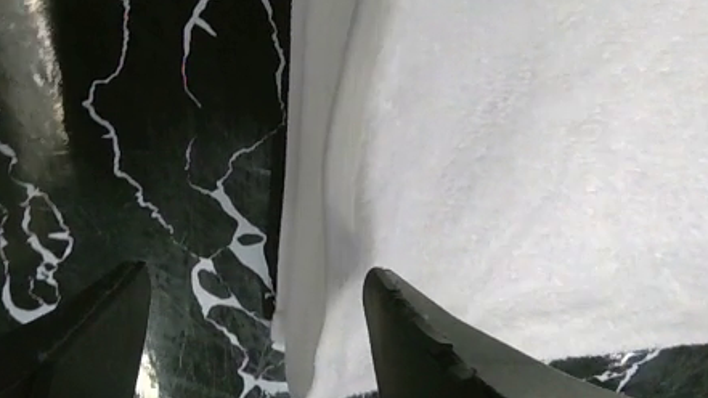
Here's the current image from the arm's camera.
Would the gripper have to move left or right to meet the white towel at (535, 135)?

right

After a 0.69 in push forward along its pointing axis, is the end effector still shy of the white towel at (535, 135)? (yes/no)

yes

